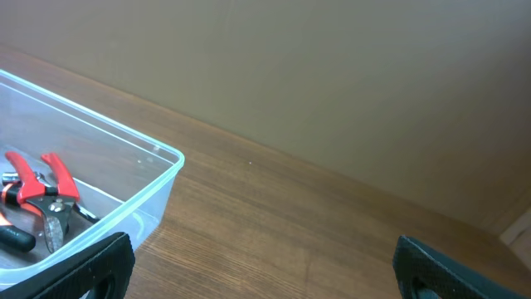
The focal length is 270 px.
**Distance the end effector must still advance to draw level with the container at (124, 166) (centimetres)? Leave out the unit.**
21.5

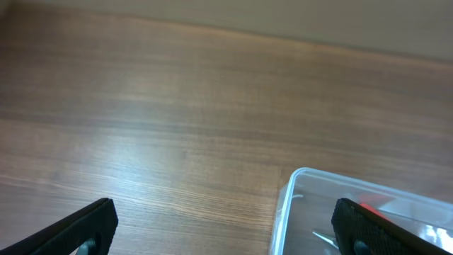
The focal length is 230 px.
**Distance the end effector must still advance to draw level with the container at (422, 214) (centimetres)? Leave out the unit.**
19.8

